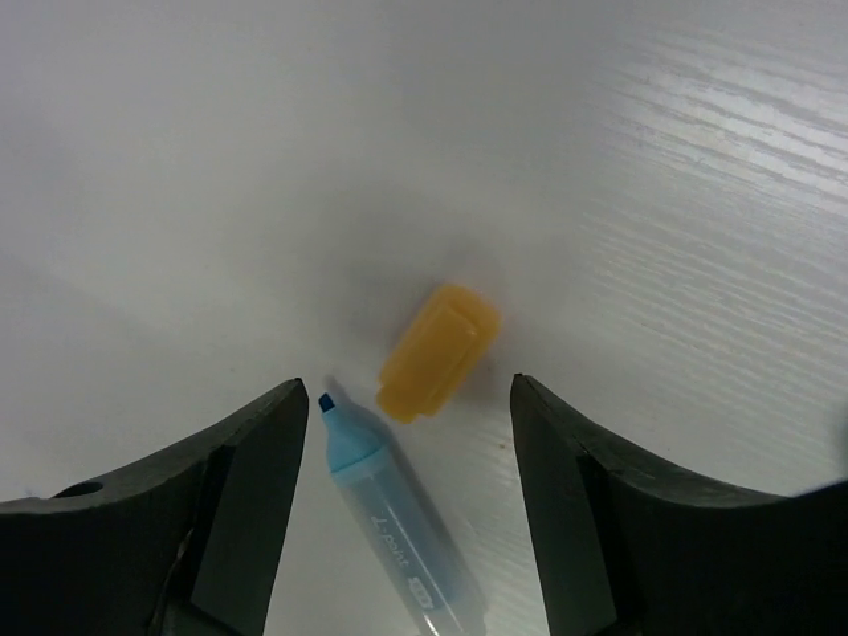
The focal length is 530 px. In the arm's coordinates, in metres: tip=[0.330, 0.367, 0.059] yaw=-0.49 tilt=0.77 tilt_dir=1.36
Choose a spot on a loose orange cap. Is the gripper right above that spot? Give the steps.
Loose orange cap: at (437, 350)
Going straight down, the gripper lands at: (424, 375)
Gap right in the image ~ 0.005 m
Gap up in the image ~ 0.008 m
Image right, in the arm's axes = (cos(yaw), sin(yaw)) = (cos(-0.49), sin(-0.49)) = (0.882, -0.471)
Image up, in the arm's axes = (-sin(yaw), cos(yaw)) = (0.471, 0.882)
Move = gap right * image right + gap up * image up = 0.005 * (0.882, -0.471) + 0.008 * (0.471, 0.882) = (0.008, 0.005) m
Target = tip + move = (0.330, 0.367) + (0.008, 0.005) = (0.338, 0.372) m
Length of the move = sqrt(0.008**2 + 0.005**2) = 0.009 m
Lined up (within 0.02 m)? 0.009 < 0.02, so yes
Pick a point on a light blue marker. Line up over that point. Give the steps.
Light blue marker: at (394, 501)
Going straight down, the gripper lands at: (424, 375)
Gap right in the image ~ -0.014 m
Gap up in the image ~ -0.048 m
Image right, in the arm's axes = (cos(yaw), sin(yaw)) = (cos(-0.49), sin(-0.49)) = (0.882, -0.471)
Image up, in the arm's axes = (-sin(yaw), cos(yaw)) = (0.471, 0.882)
Move = gap right * image right + gap up * image up = -0.014 * (0.882, -0.471) + (-0.048) * (0.471, 0.882) = (-0.035, -0.036) m
Target = tip + move = (0.330, 0.367) + (-0.035, -0.036) = (0.295, 0.331) m
Length of the move = sqrt((-0.035)**2 + (-0.036)**2) = 0.050 m
Lined up to begin with (within 0.02 m)? 0.050 >= 0.02, so no
